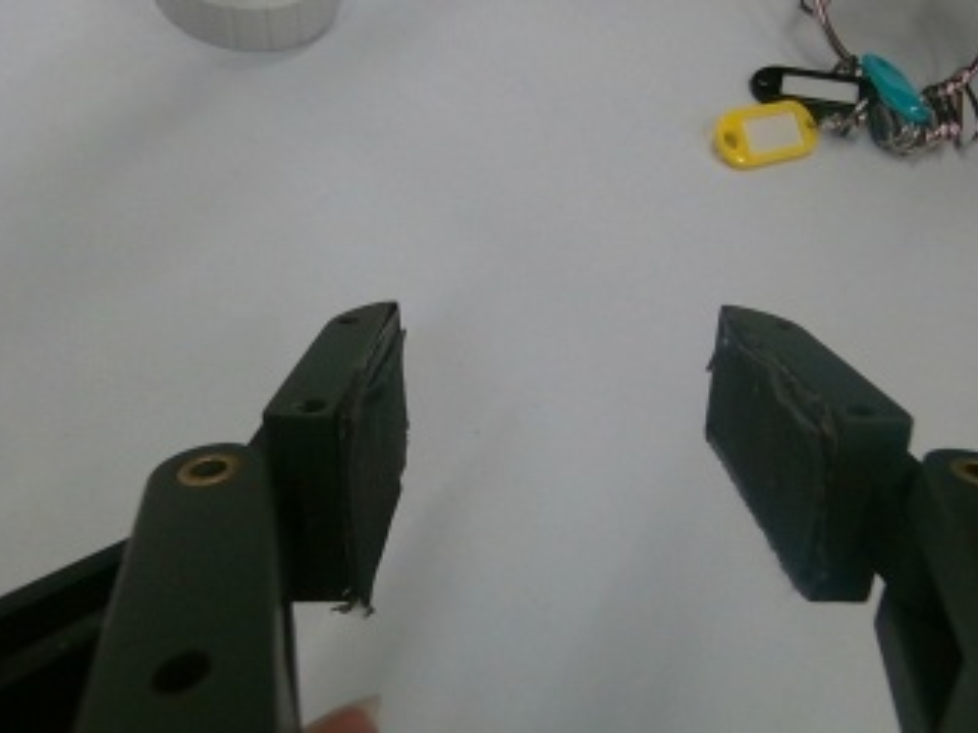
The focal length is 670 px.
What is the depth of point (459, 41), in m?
0.236
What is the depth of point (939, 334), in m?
0.231
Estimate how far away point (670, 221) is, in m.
0.223
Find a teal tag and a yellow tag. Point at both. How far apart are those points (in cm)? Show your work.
Teal tag: at (900, 96), depth: about 25.3 cm
Yellow tag: at (765, 132), depth: about 24.5 cm
Gap across the image: about 5.8 cm
Depth gap = 25.3 - 24.5 = 0.8 cm
Straight-line distance = sqrt(gap across the image^2 + depth gap^2) = sqrt(5.8^2 + 0.8^2) = 5.9 cm
